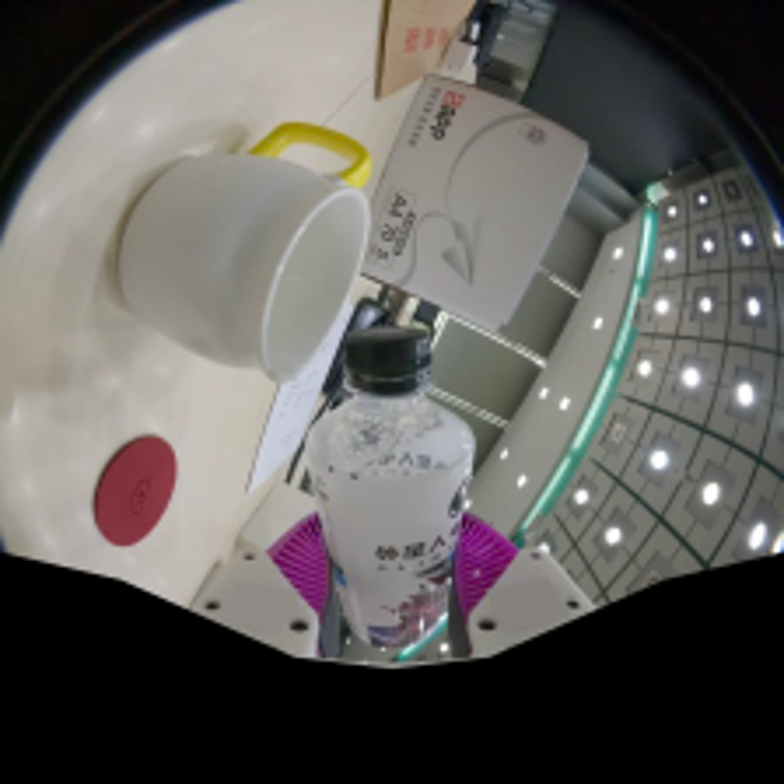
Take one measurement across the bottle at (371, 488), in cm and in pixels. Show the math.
Actual span ≈ 4.5 cm
Edges: (316, 488), (463, 488)
Span in the image = 463 - 316 = 147 px
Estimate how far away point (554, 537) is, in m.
2.64
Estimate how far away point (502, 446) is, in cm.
518.5
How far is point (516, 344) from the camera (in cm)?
487.2
